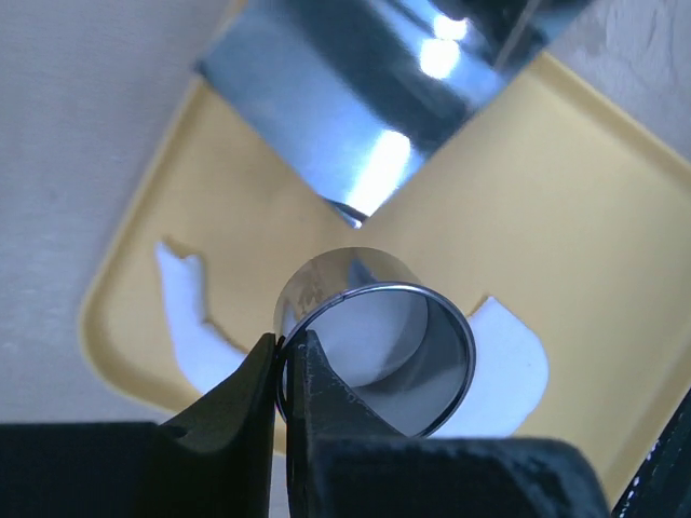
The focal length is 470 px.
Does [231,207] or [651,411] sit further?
[651,411]

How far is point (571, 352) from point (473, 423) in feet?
0.220

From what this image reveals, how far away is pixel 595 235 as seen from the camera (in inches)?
9.83

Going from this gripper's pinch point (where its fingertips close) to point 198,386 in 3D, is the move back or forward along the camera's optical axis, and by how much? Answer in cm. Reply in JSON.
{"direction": "forward", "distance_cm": 6.3}

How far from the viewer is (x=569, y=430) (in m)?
0.271

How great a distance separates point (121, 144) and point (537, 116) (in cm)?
19.0

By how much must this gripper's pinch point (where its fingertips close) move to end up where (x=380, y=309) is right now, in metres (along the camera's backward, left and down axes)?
(-0.004, -0.029, -0.009)

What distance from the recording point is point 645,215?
0.255 meters

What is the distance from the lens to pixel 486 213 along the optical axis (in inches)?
9.11

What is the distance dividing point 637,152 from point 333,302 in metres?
0.205

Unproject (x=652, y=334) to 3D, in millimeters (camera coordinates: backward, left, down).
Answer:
(-272, -174, 43)

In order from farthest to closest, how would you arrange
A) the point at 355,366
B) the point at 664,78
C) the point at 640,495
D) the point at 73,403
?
the point at 640,495
the point at 664,78
the point at 73,403
the point at 355,366

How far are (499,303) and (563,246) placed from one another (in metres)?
0.045

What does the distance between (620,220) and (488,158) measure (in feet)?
0.279

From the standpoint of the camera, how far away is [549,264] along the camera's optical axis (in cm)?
24.6

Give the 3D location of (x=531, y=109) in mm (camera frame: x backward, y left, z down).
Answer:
(-226, -88, -71)

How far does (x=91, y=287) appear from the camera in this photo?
192mm

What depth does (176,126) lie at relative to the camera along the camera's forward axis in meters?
0.189

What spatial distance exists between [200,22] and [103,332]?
0.138m

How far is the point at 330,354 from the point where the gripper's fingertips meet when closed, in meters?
0.014

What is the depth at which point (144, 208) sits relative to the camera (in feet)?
0.627

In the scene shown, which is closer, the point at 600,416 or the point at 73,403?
the point at 73,403

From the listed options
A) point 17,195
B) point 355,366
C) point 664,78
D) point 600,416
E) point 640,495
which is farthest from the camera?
point 640,495

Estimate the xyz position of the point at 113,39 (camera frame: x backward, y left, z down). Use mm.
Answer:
(-178, 92, -87)

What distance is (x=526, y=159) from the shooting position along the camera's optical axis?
23.1 centimetres

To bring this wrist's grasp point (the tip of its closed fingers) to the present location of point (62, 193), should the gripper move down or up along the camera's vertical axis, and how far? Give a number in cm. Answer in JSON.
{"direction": "up", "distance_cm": 5.2}

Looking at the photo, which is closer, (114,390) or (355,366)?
(355,366)
